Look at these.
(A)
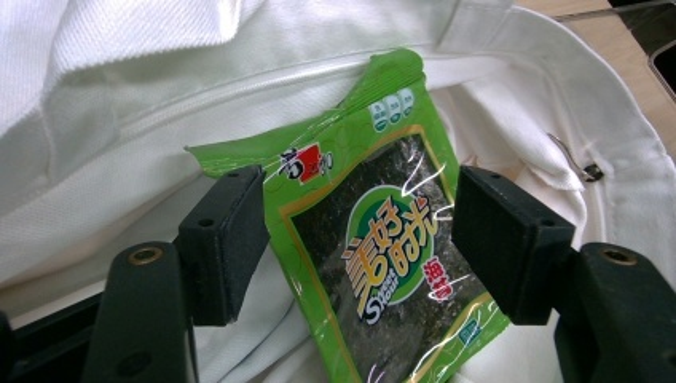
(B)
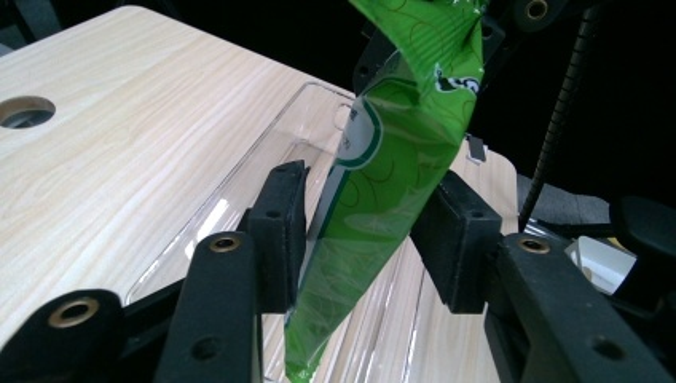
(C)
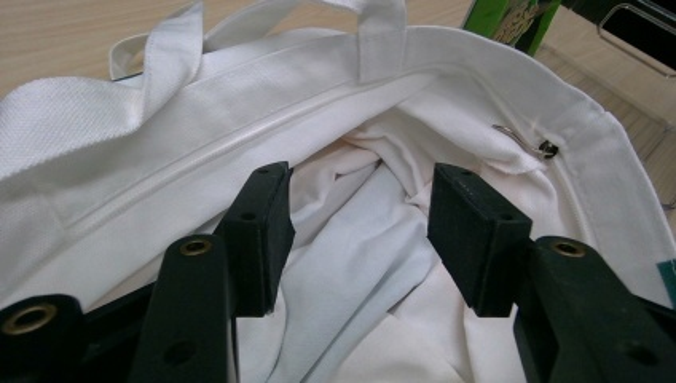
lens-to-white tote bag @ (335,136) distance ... 18.7 centimeters.
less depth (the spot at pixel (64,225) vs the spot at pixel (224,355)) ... The spot at pixel (224,355).
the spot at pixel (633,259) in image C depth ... 14.0 centimeters.
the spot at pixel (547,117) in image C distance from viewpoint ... 17.6 centimeters.
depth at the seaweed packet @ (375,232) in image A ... 14.3 centimeters.
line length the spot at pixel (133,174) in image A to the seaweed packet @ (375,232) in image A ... 9.2 centimeters.
